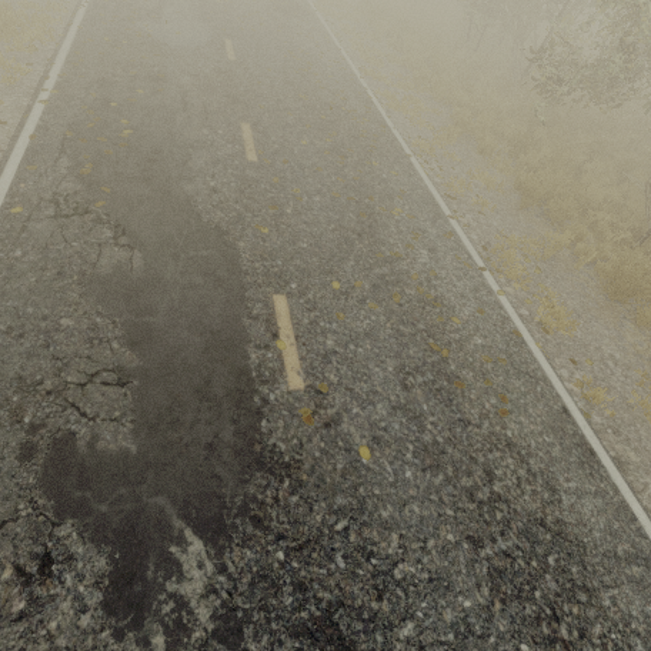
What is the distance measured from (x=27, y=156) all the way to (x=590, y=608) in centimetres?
908

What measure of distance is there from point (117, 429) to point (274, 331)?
2.07 metres

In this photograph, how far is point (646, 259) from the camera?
8994 mm

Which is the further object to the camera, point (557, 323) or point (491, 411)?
point (557, 323)

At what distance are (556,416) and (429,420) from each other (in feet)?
5.99

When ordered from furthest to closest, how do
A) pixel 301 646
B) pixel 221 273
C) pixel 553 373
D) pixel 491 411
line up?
pixel 553 373 → pixel 221 273 → pixel 491 411 → pixel 301 646

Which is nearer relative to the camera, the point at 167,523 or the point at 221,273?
the point at 167,523

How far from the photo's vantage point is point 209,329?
5.22 metres

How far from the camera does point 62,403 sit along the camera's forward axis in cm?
416

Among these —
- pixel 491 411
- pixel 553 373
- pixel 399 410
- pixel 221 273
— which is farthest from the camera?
pixel 553 373

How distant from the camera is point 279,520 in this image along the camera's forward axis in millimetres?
3850

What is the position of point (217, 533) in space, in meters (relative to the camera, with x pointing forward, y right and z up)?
(3.65, -0.90, -1.74)

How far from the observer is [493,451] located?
16.5ft

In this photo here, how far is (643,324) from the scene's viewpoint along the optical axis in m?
7.97

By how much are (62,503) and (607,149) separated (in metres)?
15.6

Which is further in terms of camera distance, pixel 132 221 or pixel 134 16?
pixel 134 16

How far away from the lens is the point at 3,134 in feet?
24.3

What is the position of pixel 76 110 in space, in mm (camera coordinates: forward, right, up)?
(8200, -4462, 3798)

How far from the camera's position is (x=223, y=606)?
329 centimetres

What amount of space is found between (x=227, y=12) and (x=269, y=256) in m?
11.8

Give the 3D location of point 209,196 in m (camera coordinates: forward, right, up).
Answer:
(7.14, -1.82, 1.97)

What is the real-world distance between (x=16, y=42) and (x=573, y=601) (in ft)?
45.2

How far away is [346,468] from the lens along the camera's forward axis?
4373mm
